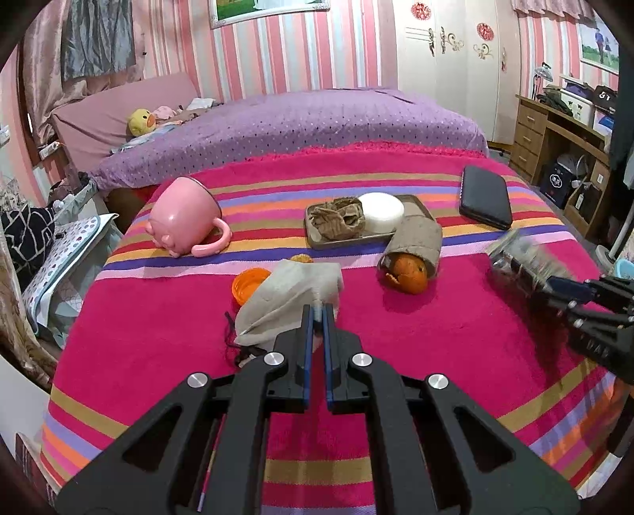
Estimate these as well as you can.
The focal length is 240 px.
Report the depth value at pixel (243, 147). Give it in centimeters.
around 90.2 centimeters
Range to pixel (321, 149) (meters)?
around 0.411 meters
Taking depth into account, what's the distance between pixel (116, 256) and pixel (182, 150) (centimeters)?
around 83.6 centimeters
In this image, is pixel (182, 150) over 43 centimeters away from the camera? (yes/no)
yes
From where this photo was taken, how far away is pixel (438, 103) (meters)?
around 1.867 meters
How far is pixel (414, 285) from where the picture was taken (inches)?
around 7.3 inches
